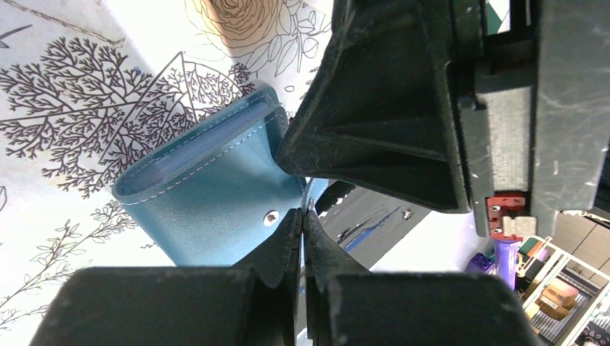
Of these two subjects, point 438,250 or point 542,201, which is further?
point 438,250

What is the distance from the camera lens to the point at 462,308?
0.031 metres

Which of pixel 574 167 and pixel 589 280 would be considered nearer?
pixel 574 167

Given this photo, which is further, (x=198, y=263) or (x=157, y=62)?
(x=198, y=263)

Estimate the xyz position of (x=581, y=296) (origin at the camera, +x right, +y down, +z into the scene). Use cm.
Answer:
(267.9, 120.0, 297.6)

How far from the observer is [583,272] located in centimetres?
329.7

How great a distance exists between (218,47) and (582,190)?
117 mm

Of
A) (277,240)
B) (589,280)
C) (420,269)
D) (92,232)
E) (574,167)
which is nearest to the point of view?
(574,167)

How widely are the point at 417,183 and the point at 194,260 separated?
98mm

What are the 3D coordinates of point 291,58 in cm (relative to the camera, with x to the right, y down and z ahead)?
(-0.6, -5.1, 14.0)

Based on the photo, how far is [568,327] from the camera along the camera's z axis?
2.862 m

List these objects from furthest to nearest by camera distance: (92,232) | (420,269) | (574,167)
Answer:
(420,269) → (92,232) → (574,167)

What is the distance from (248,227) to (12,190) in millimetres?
85

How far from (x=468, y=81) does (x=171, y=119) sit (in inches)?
4.04

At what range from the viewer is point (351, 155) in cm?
11.7

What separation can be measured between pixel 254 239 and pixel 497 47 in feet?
0.411

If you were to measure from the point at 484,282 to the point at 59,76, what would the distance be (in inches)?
4.67

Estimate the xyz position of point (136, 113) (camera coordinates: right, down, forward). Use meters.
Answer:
(-0.060, -0.021, 0.112)

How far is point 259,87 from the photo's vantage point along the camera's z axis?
0.137m

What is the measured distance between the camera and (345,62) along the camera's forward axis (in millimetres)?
84

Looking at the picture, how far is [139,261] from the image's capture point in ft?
0.468

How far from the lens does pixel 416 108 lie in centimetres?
8.9

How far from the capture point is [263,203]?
147mm
